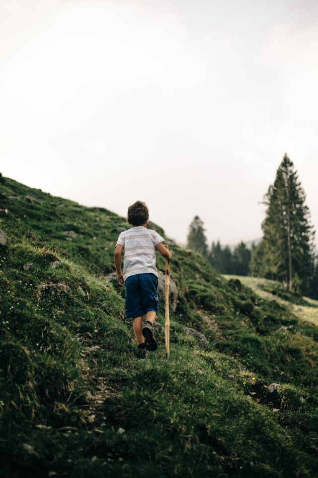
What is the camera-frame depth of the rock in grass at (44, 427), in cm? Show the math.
Edge pixels: (35, 425), (51, 428)
Physical size across the line of sight ≈ 19.2 cm
Size in pixels = √((51 - 35)² + (428 - 425)²) = 16 px
Focal length ≈ 270 px
Distance from the camera = focal length × physical size / size in pixels = 270 × 19.2 / 16 = 324.0 cm
